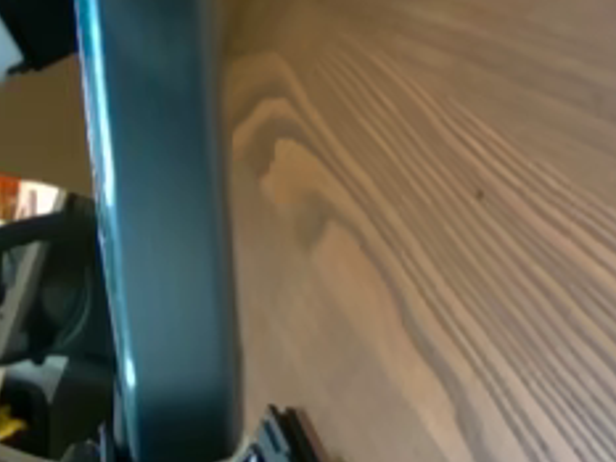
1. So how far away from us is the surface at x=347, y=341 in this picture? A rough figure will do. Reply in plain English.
The scene depth at the surface at x=347, y=341 is 565 millimetres.
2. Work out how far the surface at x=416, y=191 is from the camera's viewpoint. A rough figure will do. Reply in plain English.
Seen from the camera, the surface at x=416, y=191 lies at a depth of 531 millimetres.
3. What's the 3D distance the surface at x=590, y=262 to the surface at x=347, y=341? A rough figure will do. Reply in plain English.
Taking depth into account, the surface at x=590, y=262 and the surface at x=347, y=341 are 194 millimetres apart.
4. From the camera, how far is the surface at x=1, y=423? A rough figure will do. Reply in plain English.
The surface at x=1, y=423 is at a depth of 2408 millimetres.
